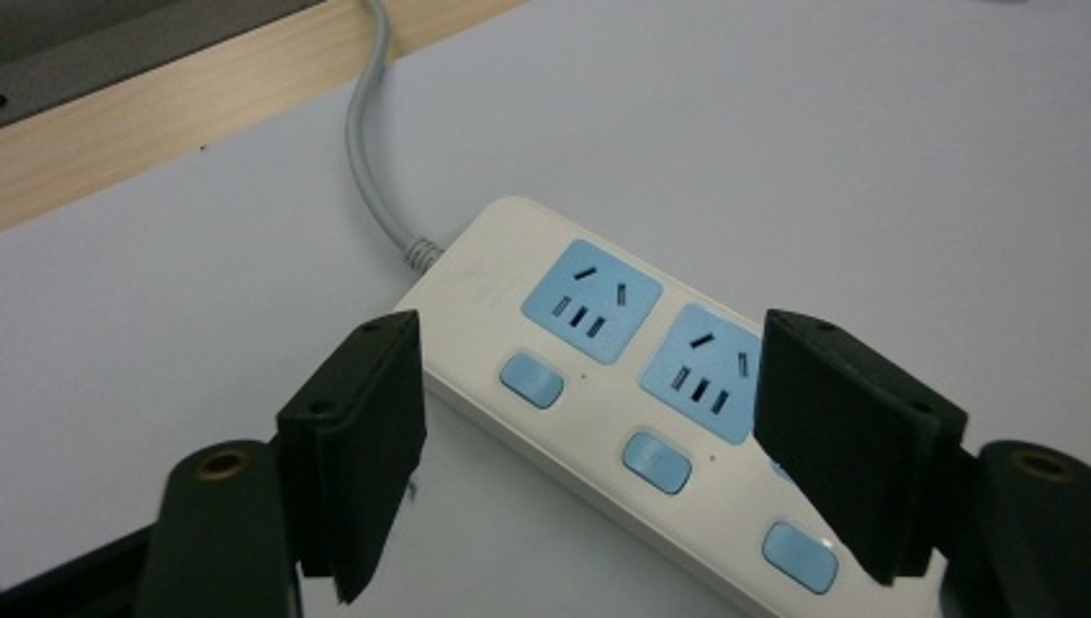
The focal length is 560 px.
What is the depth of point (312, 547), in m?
0.070
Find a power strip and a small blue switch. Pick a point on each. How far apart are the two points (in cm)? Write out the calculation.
Power strip: at (587, 359), depth ≈ 16.8 cm
Small blue switch: at (528, 377), depth ≈ 16.5 cm
Gap in the image plane ≈ 1.8 cm
Depth gap = 16.8 − 16.5 = 0.3 cm
Total distance = √(gap in the image plane² + depth gap²) = √(1.8² + 0.3²) = 1.8 cm
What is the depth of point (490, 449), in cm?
18.5
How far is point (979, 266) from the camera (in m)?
0.217
